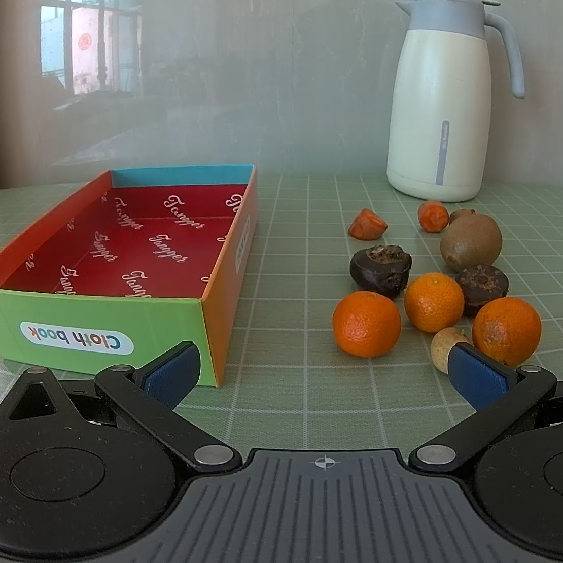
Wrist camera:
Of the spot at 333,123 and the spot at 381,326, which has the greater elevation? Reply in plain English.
It's the spot at 333,123.
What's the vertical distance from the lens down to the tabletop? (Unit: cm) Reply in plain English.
It's 15.5 centimeters up.
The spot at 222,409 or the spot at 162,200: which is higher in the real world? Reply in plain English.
The spot at 162,200 is higher.
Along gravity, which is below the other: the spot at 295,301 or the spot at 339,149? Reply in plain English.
It's the spot at 295,301.
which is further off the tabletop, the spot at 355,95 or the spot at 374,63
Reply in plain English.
The spot at 374,63 is higher.
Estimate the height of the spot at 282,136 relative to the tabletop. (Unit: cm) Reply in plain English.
Its height is 4.8 centimeters.
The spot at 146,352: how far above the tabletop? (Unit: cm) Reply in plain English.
Its height is 2.8 centimeters.
